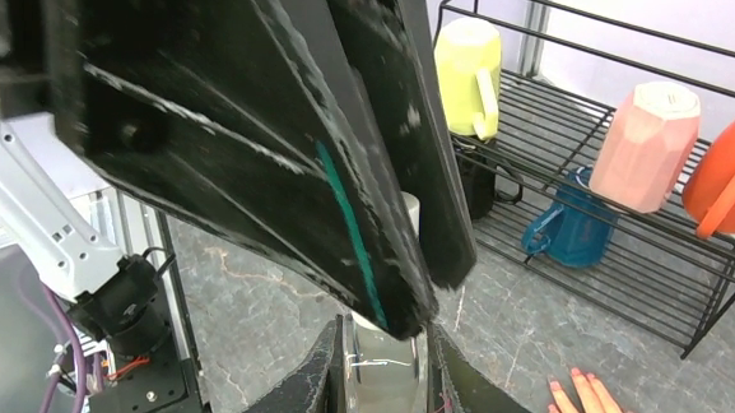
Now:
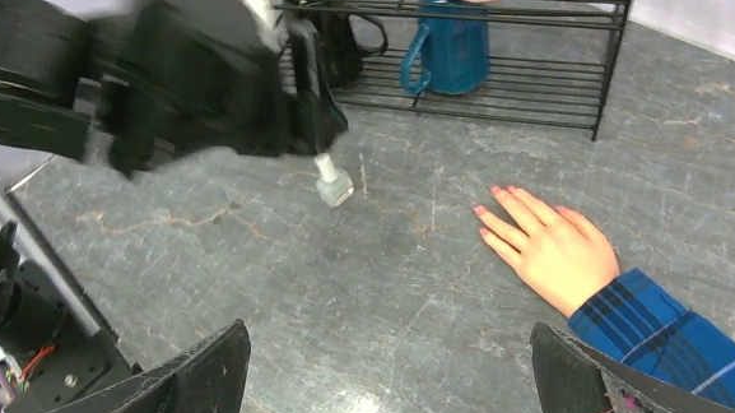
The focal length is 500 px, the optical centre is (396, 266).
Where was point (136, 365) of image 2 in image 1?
[208, 404]
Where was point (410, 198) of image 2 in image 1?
[495, 347]
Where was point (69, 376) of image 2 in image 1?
[151, 392]
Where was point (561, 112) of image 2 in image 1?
[659, 319]
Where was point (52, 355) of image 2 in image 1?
[145, 366]
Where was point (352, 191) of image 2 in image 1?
[445, 321]
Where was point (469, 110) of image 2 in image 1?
[573, 285]
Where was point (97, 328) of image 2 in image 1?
[187, 354]
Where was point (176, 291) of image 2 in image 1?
[263, 350]
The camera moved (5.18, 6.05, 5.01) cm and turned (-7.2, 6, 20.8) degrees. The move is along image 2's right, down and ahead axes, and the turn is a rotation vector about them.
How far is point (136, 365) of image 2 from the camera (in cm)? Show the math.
Match in image 1: (208, 404)
Lens distortion: small
Corrected for the turn = (208, 404) rotated by (7.2, -6, -20.8) degrees = (206, 410)
Parallax in x = 206 − 136 = 70 px
Pixels from centre = 206 − 396 = -190 px
Depth = (focal length × move right − pixels from centre × move ahead) ÷ parallax = (500 × 5.18 − (-190) × 5.01) ÷ 70 = (2590 − (-951.9)) ÷ 70 = 3541.9 ÷ 70 = 50.6 cm
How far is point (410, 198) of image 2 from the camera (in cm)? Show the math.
Match in image 1: (495, 347)
Lens distortion: small
Corrected for the turn = (495, 347) rotated by (7.2, -6, -20.8) degrees = (452, 254)
Parallax in y = 254 − 198 = 56 px
Pixels from centre = 254 − 266 = -12 px
Depth = (focal length × move down − pixels from centre × move ahead) ÷ parallax = (500 × 6.05 − (-12) × 5.01) ÷ 56 = (3025 − (-60.12)) ÷ 56 = 3085.12 ÷ 56 = 55.1 cm
